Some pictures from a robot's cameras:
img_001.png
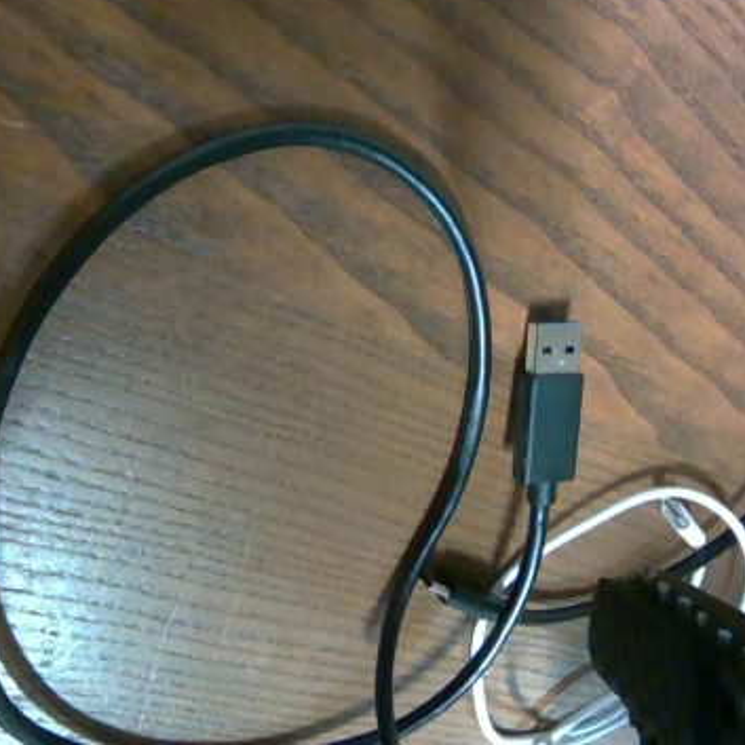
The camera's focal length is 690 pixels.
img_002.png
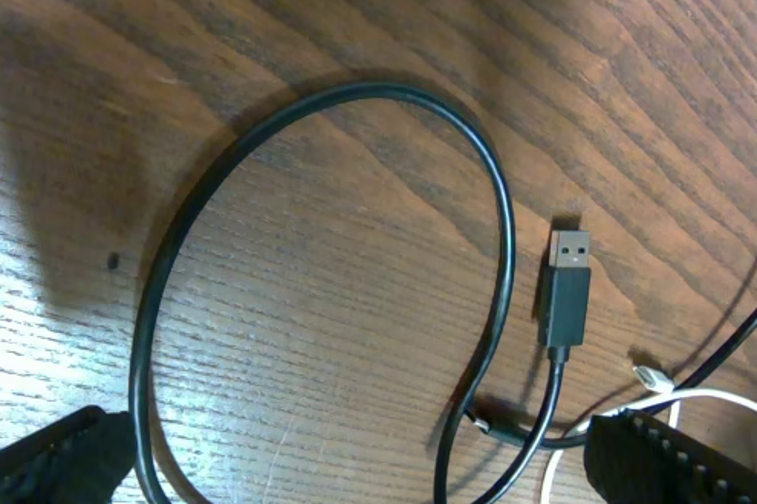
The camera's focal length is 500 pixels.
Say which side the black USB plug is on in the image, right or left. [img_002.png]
Right.
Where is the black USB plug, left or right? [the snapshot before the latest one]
Right.
